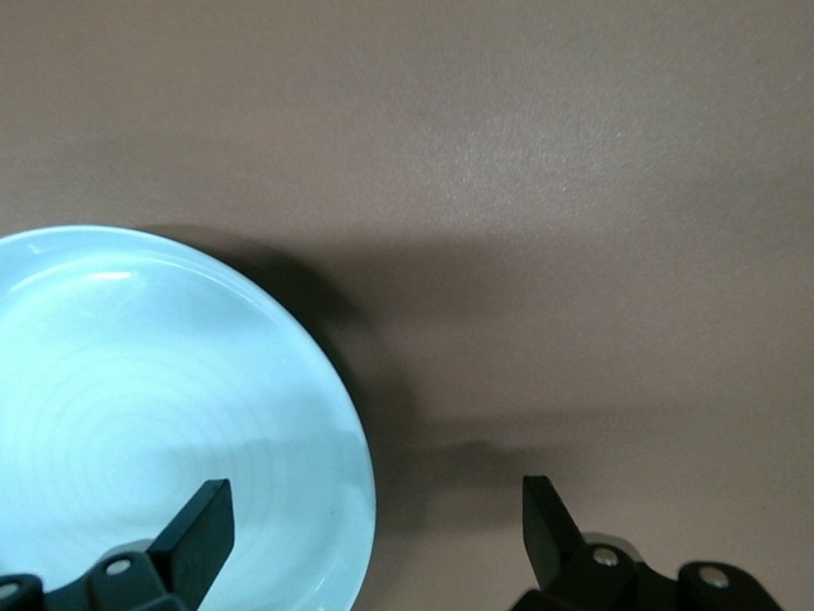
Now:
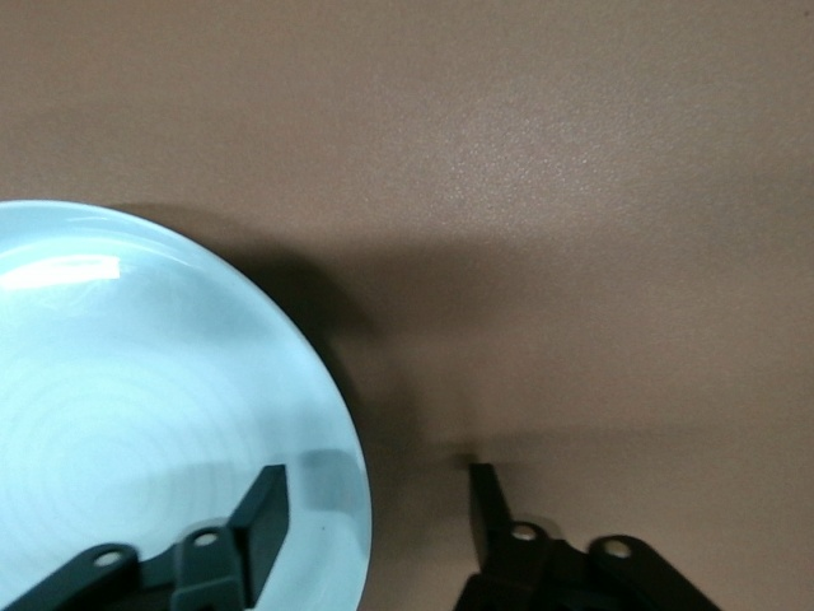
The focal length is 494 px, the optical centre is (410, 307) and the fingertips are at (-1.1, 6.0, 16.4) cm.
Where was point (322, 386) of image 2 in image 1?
[324, 375]
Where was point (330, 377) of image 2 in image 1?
[331, 367]
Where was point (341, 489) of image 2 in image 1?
[345, 467]
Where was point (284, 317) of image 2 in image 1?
[288, 316]
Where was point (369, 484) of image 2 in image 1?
[372, 462]
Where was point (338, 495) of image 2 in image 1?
[341, 472]
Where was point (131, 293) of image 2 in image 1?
[161, 302]
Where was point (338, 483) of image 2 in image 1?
[343, 462]
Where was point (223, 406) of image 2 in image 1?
[237, 395]
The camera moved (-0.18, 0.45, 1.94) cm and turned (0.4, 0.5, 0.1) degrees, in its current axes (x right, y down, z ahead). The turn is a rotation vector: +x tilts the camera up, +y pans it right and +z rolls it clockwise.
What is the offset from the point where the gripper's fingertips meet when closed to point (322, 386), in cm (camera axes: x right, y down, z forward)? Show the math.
Match in image 1: (324, 375)
Lens distortion: small
Without the rotation = (324, 375) rotated by (-0.4, -0.5, -0.1) degrees = (320, 379)
Shift in y = 379 - 386 = -7 px, too small to triangulate
Estimated depth ~ 15.1 cm
Right of the camera = (x - centre x) * depth / focal length = (322 - 410) * 15.1 / 494 = -2.7 cm
Down from the camera = (y - centre y) * depth / focal length = (386 - 307) * 15.1 / 494 = 2.4 cm
From the fingertips = (right, down, depth) - fingertips = (-2.7, 2.4, 15.1) - (-1.1, 6.0, 16.4) = (-1.6, -3.6, -1.3) cm
Between the fingers? no
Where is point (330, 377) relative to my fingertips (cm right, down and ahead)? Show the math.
Match in image 1: (331, 367)
Lens distortion: small
Without the rotation = (331, 367) rotated by (-0.4, -0.5, -0.1) degrees = (327, 371)
Shift in y = 371 - 377 = -6 px, too small to triangulate
Estimated depth ~ 15.0 cm
Right of the camera = (x - centre x) * depth / focal length = (330 - 410) * 15.0 / 494 = -2.4 cm
Down from the camera = (y - centre y) * depth / focal length = (377 - 307) * 15.0 / 494 = 2.1 cm
From the fingertips = (right, down, depth) - fingertips = (-2.4, 2.1, 15.0) - (-1.1, 6.0, 16.4) = (-1.3, -3.9, -1.4) cm
Between the fingers? no
